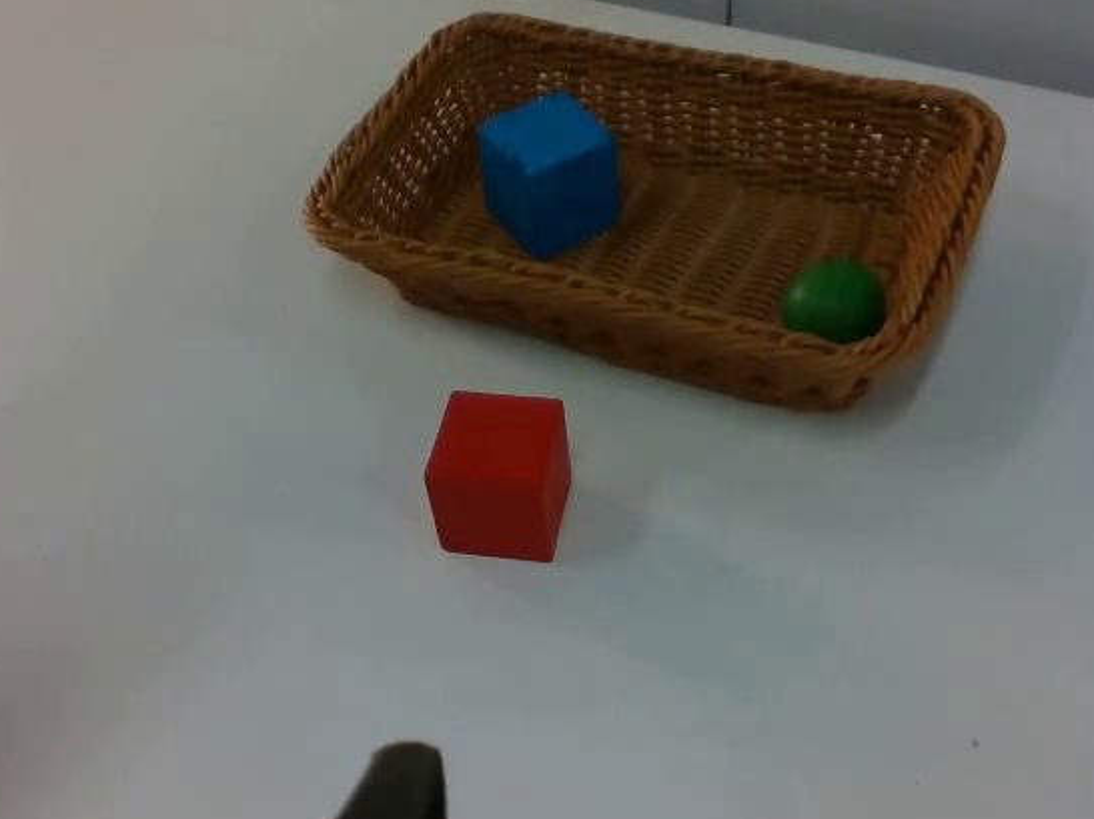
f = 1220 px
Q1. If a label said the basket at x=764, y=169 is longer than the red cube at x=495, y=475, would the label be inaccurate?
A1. no

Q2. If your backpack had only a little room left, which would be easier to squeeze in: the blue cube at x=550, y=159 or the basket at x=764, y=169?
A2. the blue cube

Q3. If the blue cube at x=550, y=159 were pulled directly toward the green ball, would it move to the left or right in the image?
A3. right

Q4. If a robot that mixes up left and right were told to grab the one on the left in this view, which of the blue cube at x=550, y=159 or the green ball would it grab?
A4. the green ball

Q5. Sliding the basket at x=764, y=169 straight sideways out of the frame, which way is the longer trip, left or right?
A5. left

